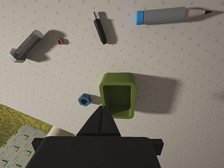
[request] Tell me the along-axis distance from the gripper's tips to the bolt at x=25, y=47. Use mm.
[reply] Looks like 78mm.
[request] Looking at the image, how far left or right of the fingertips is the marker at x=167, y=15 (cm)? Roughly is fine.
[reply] 9cm right.
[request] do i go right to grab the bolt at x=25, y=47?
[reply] No.
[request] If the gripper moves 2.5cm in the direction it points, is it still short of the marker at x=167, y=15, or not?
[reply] Yes.
